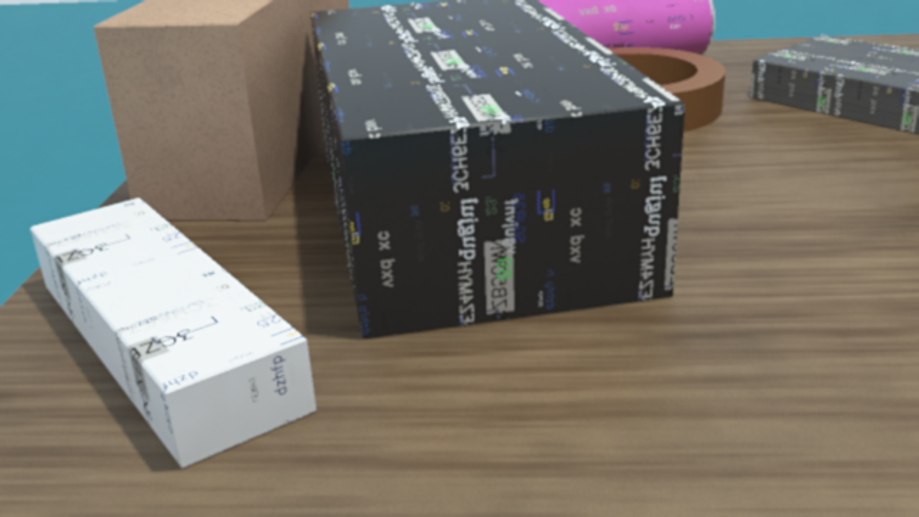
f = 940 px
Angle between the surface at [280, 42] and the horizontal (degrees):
90 deg
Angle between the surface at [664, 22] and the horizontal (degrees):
74 deg
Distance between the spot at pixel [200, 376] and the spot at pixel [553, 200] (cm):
13.6 centimetres
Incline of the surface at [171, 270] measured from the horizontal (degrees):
0 deg
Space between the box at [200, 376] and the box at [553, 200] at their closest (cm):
3.5 centimetres
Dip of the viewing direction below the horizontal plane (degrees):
26 deg
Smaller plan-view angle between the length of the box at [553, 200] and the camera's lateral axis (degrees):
79 deg
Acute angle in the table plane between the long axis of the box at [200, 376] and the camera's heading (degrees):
35 deg
